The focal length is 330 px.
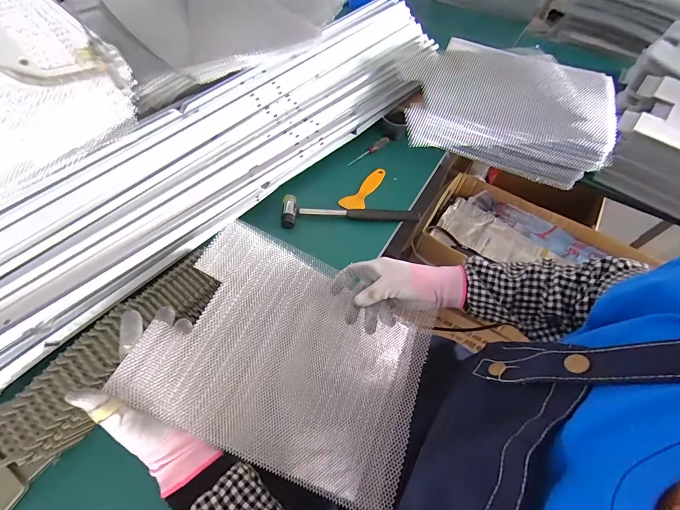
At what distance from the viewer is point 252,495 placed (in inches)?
13.41

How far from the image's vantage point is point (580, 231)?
758mm

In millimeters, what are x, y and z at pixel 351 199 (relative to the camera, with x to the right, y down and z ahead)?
(21, -105, 623)

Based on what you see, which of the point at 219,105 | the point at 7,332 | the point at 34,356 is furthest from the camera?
the point at 219,105

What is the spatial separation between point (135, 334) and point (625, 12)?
3.827ft

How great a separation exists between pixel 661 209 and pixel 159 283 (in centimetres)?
88.6

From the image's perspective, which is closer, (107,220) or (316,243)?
(107,220)

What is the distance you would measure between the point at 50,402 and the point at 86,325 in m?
0.093

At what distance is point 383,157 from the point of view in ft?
2.305

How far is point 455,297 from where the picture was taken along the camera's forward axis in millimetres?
451

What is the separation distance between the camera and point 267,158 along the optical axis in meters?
0.561

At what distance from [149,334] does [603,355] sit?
43.4 centimetres

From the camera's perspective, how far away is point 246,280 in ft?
1.495

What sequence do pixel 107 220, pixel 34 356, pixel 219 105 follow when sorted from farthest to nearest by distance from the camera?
1. pixel 219 105
2. pixel 107 220
3. pixel 34 356

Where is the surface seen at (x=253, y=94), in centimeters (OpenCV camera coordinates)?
(-15.1, -28.1, 57.6)

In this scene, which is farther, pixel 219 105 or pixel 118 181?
pixel 219 105

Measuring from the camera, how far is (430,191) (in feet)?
4.735

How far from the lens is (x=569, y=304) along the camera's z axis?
16.23 inches

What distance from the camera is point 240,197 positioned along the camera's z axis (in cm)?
54.7

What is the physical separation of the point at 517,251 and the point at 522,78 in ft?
1.232

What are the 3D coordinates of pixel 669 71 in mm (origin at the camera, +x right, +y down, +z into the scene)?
(656, -366, 655)

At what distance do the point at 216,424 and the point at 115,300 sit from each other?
220 mm
